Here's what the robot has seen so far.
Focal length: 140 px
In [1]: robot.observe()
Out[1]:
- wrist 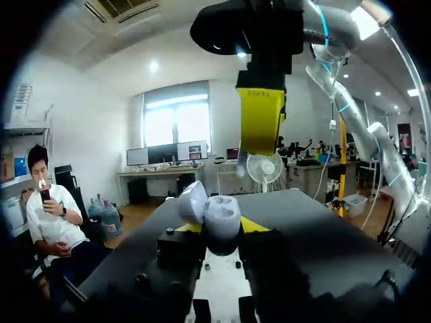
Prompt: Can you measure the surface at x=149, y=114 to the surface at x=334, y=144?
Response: 14.5ft.

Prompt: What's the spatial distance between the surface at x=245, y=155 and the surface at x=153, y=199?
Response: 10.5ft.

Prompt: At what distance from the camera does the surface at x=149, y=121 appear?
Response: 9.5ft.

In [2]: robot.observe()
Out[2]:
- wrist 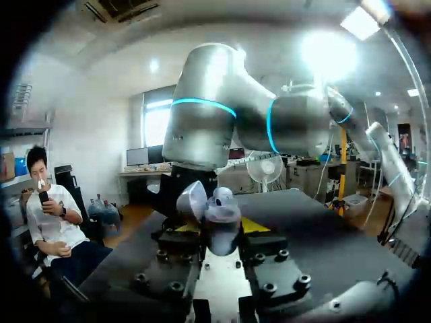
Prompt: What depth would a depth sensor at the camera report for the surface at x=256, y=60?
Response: 6.8ft.

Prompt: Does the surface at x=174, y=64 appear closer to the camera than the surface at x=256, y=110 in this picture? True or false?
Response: False.

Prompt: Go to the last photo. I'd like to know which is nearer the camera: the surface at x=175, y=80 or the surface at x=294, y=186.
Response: The surface at x=294, y=186.

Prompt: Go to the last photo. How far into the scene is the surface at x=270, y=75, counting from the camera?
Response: 8.5ft.

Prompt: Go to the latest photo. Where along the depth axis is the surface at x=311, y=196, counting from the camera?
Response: 4.5ft.

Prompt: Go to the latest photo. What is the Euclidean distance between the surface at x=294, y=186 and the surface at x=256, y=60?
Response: 7.5ft.

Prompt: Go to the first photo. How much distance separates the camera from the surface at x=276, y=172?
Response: 3.9ft.

